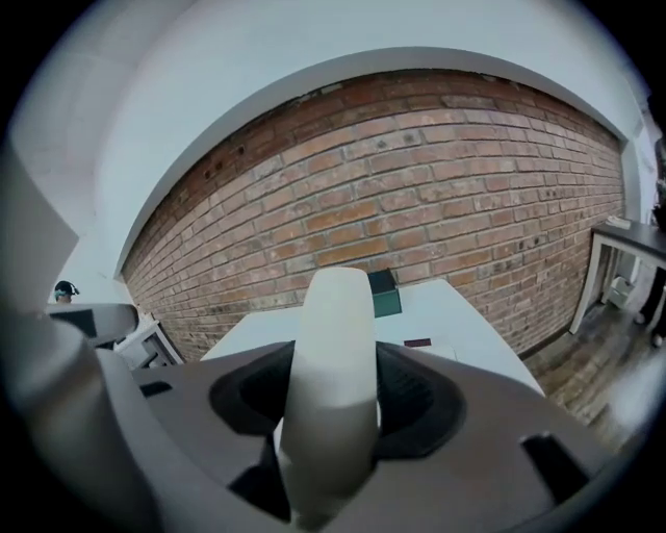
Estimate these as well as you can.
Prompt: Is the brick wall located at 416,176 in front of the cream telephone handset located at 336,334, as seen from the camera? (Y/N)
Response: N

